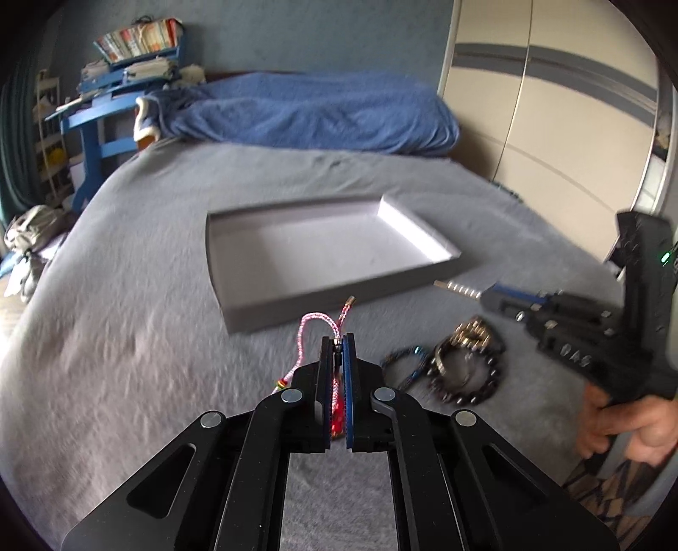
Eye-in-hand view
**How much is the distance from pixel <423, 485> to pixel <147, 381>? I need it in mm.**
220

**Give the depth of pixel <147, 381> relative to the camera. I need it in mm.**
163

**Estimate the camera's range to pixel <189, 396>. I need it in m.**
0.164

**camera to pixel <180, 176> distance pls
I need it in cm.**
51.3

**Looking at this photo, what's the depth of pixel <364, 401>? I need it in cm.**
7.8

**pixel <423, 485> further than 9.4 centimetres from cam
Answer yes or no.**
No.

